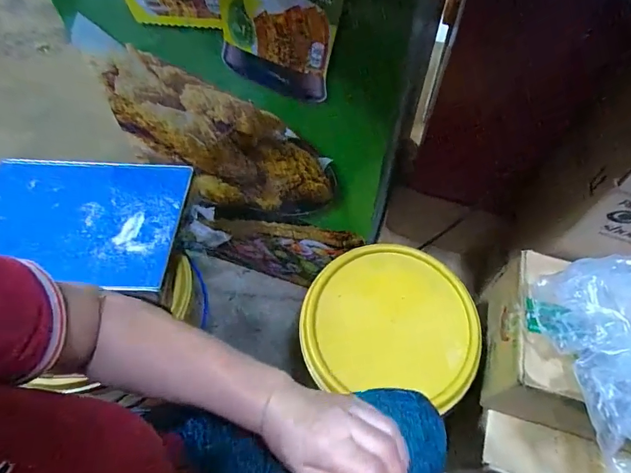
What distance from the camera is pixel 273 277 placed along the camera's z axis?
3.361 ft

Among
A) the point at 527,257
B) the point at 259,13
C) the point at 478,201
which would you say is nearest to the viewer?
the point at 259,13

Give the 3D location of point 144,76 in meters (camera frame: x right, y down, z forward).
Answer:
(-0.243, -0.232, 0.587)

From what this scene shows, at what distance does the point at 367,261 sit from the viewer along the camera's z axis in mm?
719

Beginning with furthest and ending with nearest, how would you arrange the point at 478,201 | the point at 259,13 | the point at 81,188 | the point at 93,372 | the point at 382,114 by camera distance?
the point at 478,201 > the point at 81,188 > the point at 382,114 > the point at 259,13 > the point at 93,372

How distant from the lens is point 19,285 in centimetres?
30.9

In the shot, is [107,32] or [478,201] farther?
[478,201]

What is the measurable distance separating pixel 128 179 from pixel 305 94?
364mm

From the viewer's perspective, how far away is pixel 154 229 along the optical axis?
63.1 centimetres

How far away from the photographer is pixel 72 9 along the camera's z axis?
51.8cm

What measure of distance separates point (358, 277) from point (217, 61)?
0.408 meters

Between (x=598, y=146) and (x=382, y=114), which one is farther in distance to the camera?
(x=598, y=146)

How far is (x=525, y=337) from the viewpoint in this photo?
52.5 centimetres

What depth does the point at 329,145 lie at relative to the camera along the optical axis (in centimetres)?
56.9

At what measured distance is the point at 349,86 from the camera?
1.586 ft

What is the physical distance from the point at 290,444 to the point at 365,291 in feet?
1.256

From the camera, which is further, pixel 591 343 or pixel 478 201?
pixel 478 201

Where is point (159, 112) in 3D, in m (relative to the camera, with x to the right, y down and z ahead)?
(-0.243, -0.199, 0.648)

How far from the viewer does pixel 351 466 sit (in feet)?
1.023

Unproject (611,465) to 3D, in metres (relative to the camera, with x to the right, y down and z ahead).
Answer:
(0.335, 0.258, 0.446)

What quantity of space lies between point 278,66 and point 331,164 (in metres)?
0.165

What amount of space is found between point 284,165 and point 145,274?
257mm
